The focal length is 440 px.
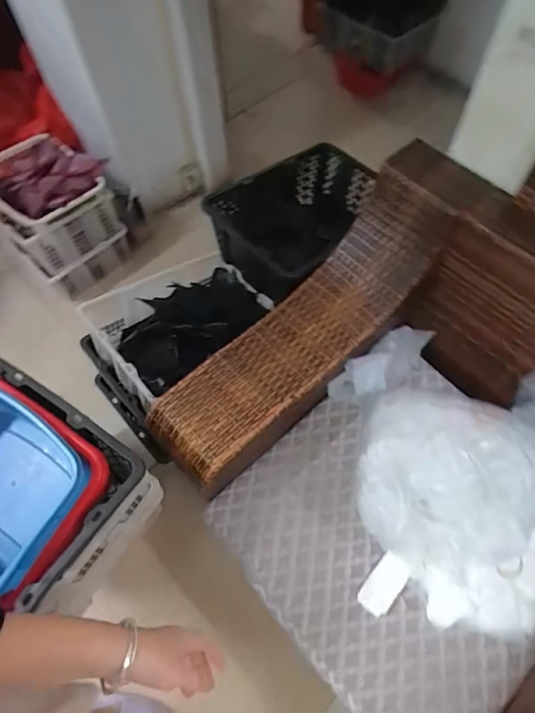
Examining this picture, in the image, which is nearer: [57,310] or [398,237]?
[398,237]

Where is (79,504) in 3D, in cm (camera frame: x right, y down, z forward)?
(-31.8, 25.2, 74.5)

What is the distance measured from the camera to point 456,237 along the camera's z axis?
870 mm

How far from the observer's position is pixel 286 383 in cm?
92.6

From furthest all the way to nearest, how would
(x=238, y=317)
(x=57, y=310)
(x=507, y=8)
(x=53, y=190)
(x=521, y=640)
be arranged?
(x=57, y=310) → (x=53, y=190) → (x=238, y=317) → (x=521, y=640) → (x=507, y=8)

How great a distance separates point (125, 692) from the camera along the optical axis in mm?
1085

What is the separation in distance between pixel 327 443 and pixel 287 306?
1.076 feet

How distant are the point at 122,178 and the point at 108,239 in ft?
1.776

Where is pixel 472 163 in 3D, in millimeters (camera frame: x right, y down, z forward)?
(442, -417, 957)

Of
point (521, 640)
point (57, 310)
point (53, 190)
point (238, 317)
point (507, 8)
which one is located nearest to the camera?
point (507, 8)

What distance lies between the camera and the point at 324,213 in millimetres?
1427

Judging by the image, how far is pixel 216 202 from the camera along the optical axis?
1.217 metres

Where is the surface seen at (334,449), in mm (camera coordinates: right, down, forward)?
(153, 210, 994)

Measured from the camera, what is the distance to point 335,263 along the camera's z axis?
101.9 centimetres

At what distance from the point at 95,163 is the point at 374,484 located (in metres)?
1.297

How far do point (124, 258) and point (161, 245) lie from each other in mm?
154

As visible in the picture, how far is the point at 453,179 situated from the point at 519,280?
243mm

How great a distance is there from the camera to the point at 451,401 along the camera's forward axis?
85.5 cm

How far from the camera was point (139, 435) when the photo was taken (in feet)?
4.067

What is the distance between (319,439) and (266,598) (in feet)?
1.128

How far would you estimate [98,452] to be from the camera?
2.574 ft

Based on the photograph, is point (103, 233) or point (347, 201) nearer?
point (347, 201)
